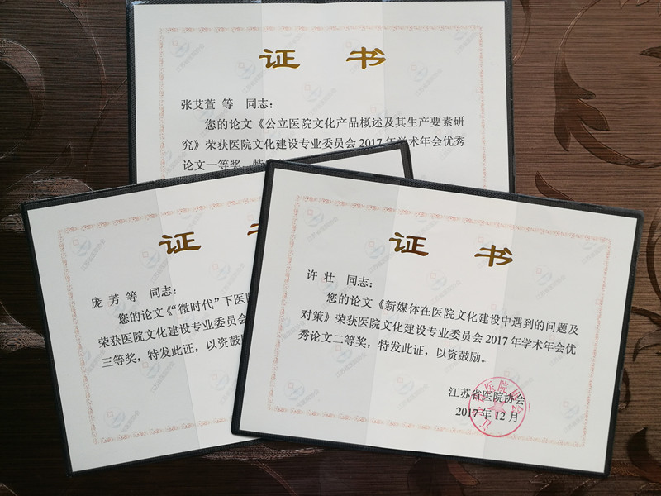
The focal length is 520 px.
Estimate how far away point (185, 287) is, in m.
0.41
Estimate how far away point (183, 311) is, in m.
0.41
